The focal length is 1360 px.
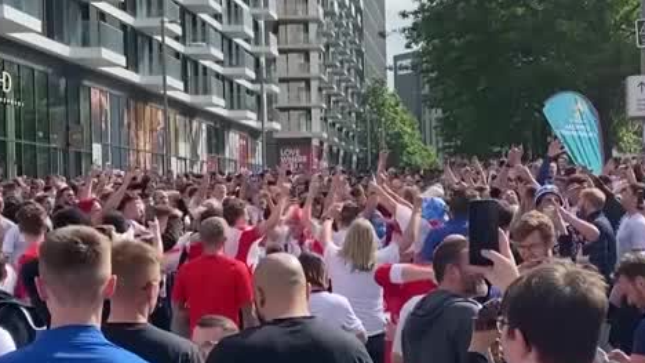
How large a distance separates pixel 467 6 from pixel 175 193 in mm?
27627

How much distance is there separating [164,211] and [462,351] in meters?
6.72

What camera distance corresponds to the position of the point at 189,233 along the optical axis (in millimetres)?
11906

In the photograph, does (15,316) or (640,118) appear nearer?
(15,316)

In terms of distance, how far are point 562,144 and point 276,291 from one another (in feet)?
47.6

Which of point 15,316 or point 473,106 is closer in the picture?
point 15,316

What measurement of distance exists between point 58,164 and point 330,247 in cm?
4222

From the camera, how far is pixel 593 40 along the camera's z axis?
1569 inches

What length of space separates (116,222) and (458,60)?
1292 inches

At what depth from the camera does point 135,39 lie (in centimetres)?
6197

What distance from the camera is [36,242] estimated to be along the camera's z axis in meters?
9.34

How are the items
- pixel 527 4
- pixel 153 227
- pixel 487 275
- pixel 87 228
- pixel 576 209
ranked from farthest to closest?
pixel 527 4 → pixel 576 209 → pixel 153 227 → pixel 487 275 → pixel 87 228

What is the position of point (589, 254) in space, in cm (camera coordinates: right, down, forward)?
(229, 63, 1156)

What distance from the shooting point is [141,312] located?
219 inches

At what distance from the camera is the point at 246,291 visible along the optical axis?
9285 mm

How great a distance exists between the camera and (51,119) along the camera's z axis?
165 ft

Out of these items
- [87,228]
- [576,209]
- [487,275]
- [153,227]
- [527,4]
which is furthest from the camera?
[527,4]

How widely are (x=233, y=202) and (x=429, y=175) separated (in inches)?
678

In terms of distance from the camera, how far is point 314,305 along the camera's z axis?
27.4 feet

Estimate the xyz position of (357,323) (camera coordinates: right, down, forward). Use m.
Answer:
(0.22, 0.90, 8.64)

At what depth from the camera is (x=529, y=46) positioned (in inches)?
1600

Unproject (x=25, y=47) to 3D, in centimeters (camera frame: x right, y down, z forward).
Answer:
(-1002, -452, 4746)
